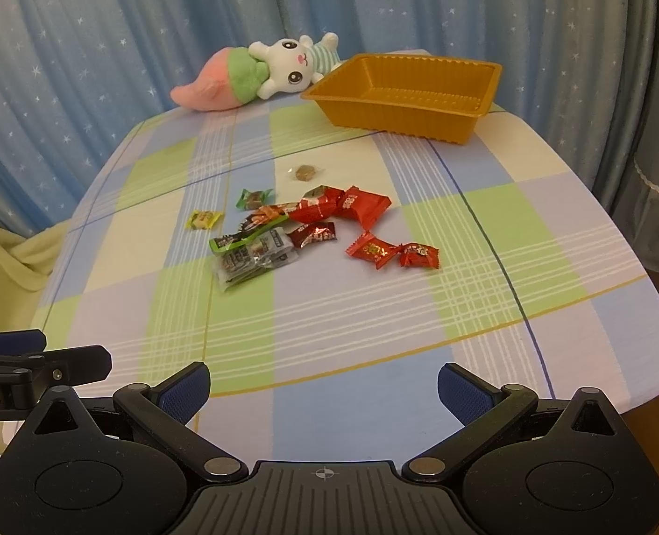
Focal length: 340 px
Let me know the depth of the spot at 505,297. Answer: around 28.5cm
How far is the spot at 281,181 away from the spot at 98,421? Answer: around 42.2cm
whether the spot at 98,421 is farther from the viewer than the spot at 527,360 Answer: no
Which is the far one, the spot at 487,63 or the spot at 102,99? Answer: the spot at 102,99
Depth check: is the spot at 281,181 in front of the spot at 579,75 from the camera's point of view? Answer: yes
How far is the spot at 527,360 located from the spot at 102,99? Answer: around 113.5cm
